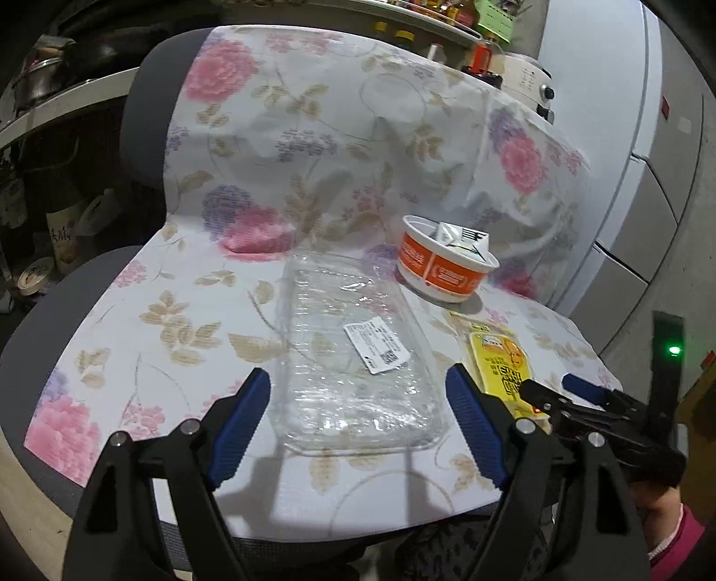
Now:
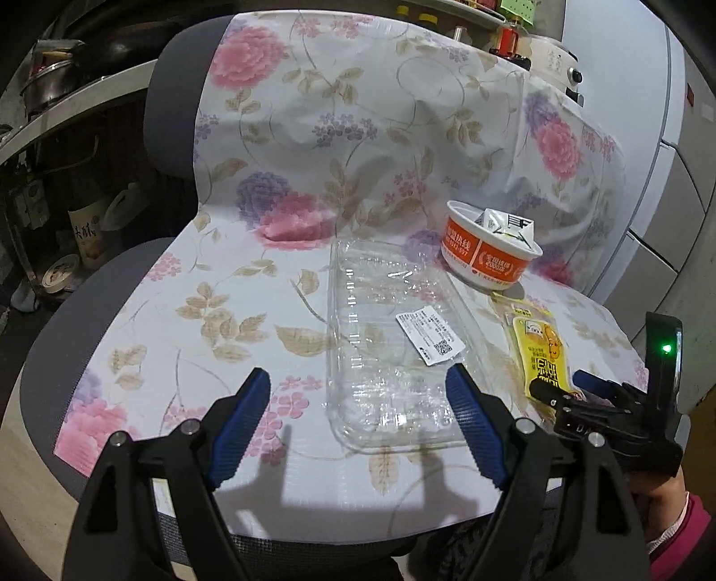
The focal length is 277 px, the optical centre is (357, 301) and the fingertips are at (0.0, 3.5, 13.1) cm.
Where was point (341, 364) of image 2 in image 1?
[285, 370]
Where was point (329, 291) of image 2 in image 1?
[282, 301]
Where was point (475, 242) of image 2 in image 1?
[428, 255]
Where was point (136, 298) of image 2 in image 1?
[103, 303]
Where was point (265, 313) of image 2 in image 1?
[220, 321]
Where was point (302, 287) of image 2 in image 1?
[257, 297]
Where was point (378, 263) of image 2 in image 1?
[333, 276]
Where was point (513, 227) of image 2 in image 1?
[468, 240]
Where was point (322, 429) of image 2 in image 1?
[265, 431]
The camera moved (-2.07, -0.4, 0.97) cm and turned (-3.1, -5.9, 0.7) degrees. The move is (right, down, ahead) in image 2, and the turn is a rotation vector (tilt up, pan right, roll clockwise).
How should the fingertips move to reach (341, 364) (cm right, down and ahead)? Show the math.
Same point in image 1: (285, 370)
Lens distortion: too large to triangulate
Estimated depth ≈ 20.8 cm
Right of the camera = (x − centre x) × depth / focal length = (341 − 357) × 20.8 / 277 = -1.2 cm
Down from the camera = (y − centre y) × depth / focal length = (364 − 301) × 20.8 / 277 = 4.7 cm
Offset = (right, down, depth) − fingertips = (-1.2, 4.7, 20.8) − (0.0, 3.5, 13.1) = (-1.2, 1.2, 7.7) cm
If I closed now, would that point be between the fingertips? no
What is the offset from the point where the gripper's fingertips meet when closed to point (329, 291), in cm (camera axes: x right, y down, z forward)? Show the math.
Same point in image 1: (282, 301)
Lens distortion: too large to triangulate
Estimated depth ≈ 28.1 cm
Right of the camera = (x − centre x) × depth / focal length = (329 − 357) × 28.1 / 277 = -2.8 cm
Down from the camera = (y − centre y) × depth / focal length = (291 − 301) × 28.1 / 277 = -1.0 cm
Offset = (right, down, depth) − fingertips = (-2.8, -1.0, 28.1) − (0.0, 3.5, 13.1) = (-2.8, -4.5, 15.0) cm
If I closed now, would that point be between the fingertips? no
